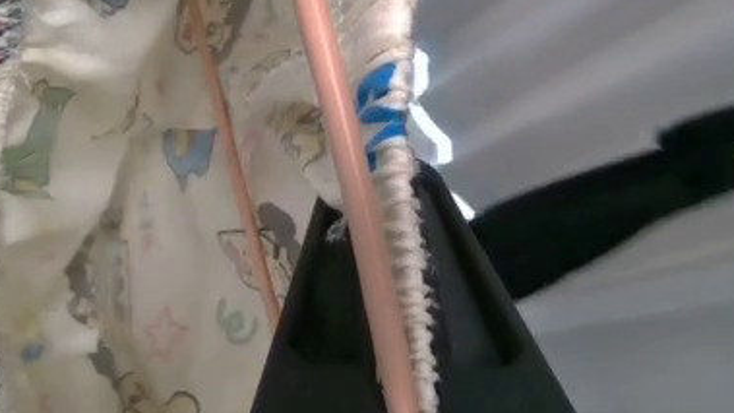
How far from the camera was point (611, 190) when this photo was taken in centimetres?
55.9

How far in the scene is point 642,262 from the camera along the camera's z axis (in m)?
1.269

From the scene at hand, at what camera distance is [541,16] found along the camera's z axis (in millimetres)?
1333

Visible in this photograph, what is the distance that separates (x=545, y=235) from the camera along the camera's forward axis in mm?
600

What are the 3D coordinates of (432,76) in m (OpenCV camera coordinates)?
(0.163, -0.328, 1.582)

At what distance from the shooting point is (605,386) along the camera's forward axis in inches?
54.19

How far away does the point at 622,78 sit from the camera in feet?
4.022

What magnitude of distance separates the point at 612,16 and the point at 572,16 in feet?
0.287

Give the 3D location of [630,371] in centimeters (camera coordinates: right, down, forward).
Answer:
(53.8, 33.7, 132.4)

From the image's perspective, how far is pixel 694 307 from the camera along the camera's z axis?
1.194 meters

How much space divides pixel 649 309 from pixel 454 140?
0.589 m

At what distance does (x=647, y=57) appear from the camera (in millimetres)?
1177

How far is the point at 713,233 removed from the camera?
115.4cm

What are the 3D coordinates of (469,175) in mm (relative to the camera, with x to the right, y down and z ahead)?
(249, -78, 1557)
